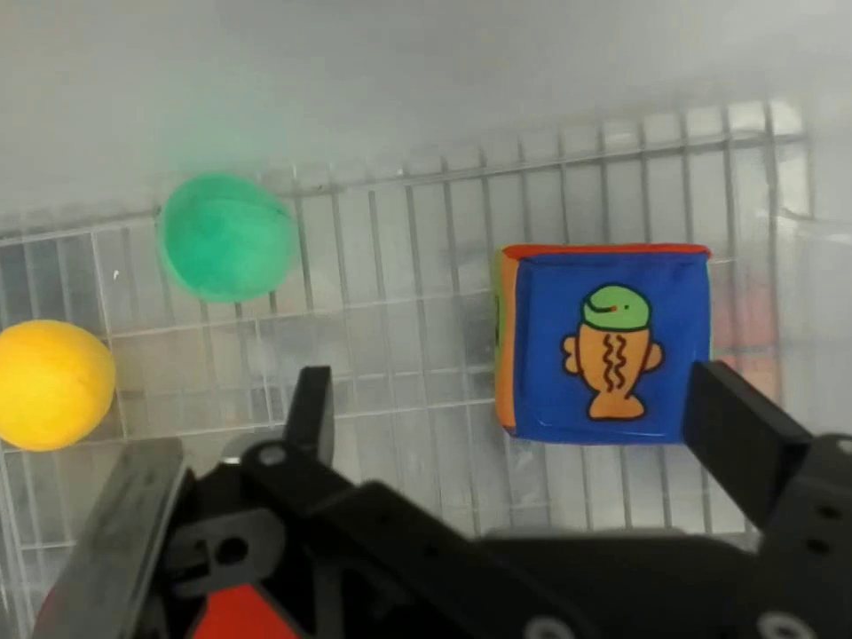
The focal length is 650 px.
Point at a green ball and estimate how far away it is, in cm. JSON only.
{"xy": [228, 227], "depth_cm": 29.7}
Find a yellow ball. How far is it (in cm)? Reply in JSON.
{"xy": [43, 371], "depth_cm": 31.1}
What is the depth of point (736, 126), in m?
0.32
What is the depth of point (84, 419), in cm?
32.3
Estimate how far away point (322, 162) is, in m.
0.34
